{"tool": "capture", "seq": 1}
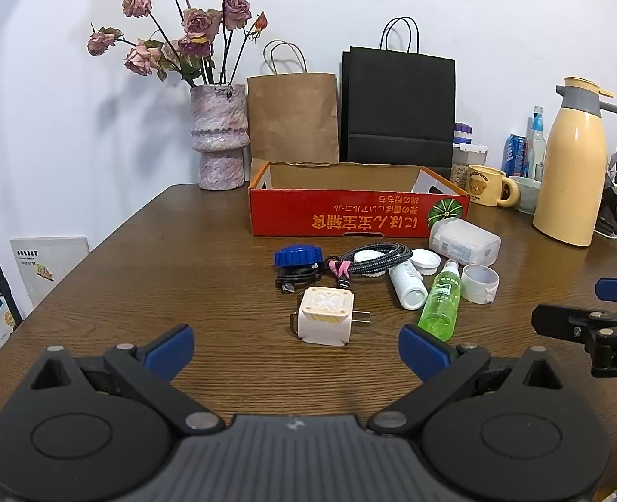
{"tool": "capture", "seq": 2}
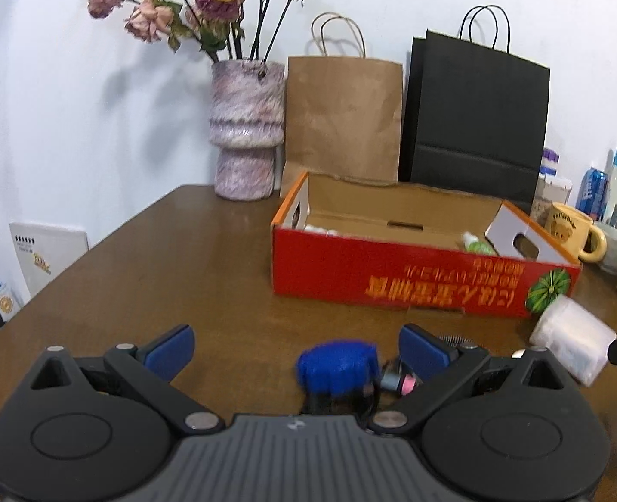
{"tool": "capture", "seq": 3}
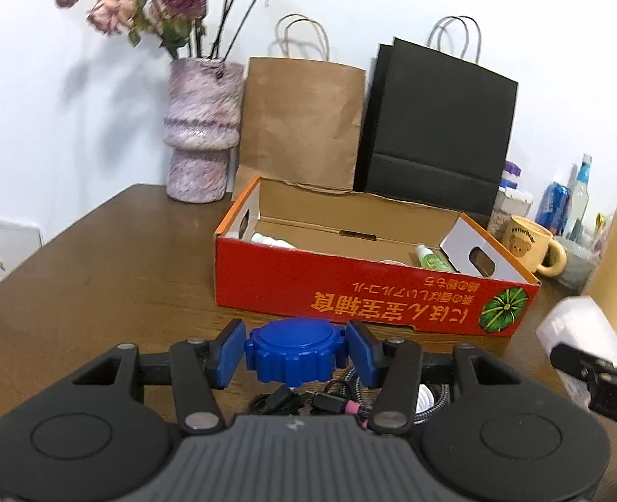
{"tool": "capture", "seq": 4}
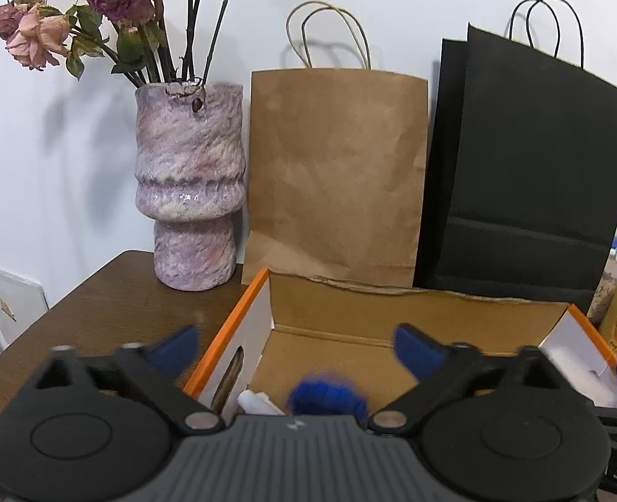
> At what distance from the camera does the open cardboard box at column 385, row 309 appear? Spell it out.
Twenty-nine centimetres
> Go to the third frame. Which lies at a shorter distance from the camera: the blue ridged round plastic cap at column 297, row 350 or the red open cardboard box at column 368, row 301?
The blue ridged round plastic cap
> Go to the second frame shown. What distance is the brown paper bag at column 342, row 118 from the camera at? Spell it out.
Fifty-two centimetres
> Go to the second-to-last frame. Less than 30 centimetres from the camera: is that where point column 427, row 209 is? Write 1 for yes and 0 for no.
0
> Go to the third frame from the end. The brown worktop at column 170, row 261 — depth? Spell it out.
Thirty-five centimetres
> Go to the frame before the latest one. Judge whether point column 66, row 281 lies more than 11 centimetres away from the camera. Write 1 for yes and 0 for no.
1
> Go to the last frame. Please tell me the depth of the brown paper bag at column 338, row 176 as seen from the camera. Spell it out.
Thirty-four centimetres
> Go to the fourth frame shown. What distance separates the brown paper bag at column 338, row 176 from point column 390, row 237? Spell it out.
Nine centimetres
